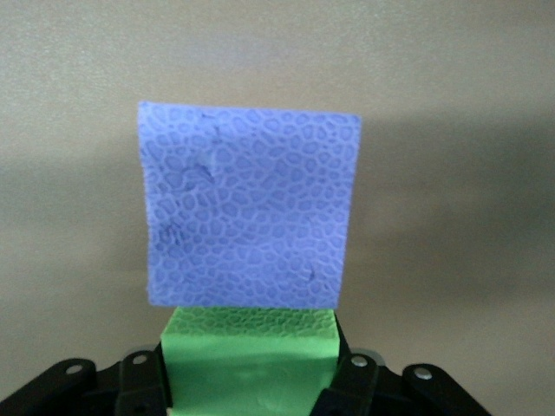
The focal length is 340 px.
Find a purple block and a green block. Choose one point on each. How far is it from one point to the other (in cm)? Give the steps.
Purple block: pixel (247, 208), depth ≈ 9.2 cm
Green block: pixel (251, 364), depth ≈ 11.1 cm
Gap across the image ≈ 5.1 cm
Depth gap = 11.1 - 9.2 = 1.9 cm
Straight-line distance = sqrt(gap across the image^2 + depth gap^2) = sqrt(5.1^2 + 1.9^2) = 5.4 cm
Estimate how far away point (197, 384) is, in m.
0.113
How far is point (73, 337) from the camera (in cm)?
17.2
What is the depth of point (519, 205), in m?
0.163
